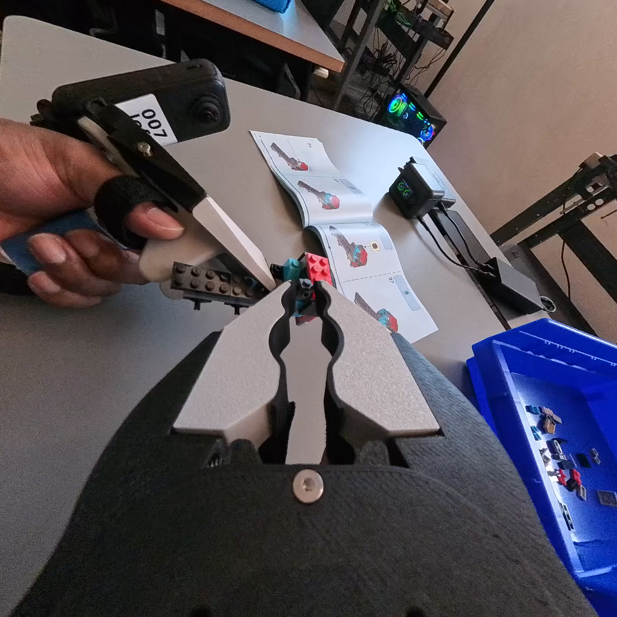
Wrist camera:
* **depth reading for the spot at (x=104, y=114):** 146 mm
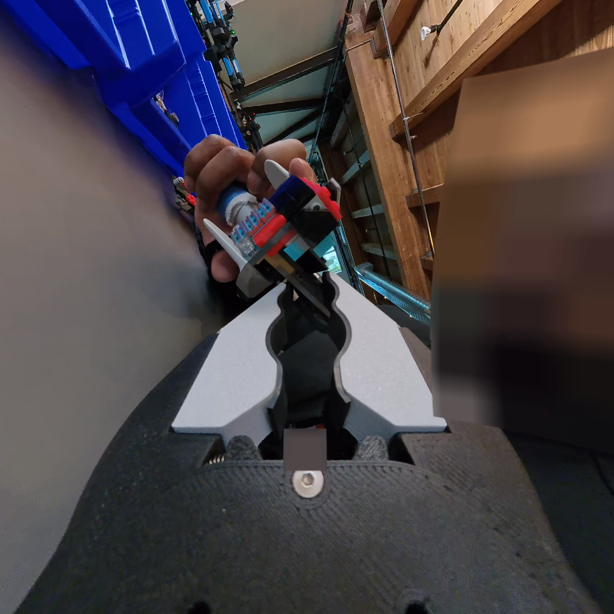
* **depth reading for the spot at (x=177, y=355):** 249 mm
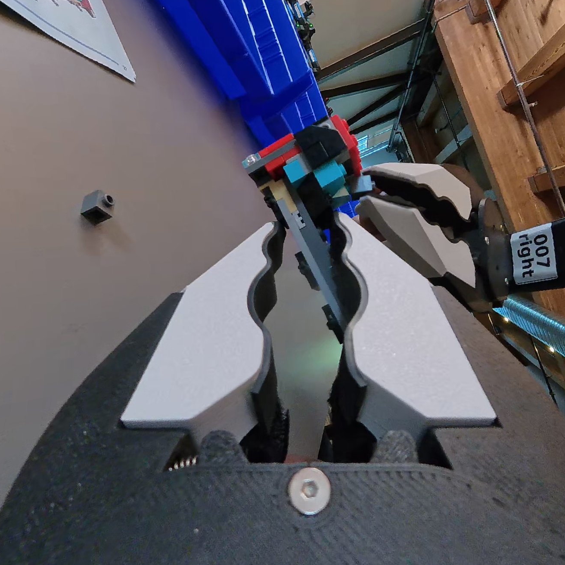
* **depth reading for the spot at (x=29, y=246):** 118 mm
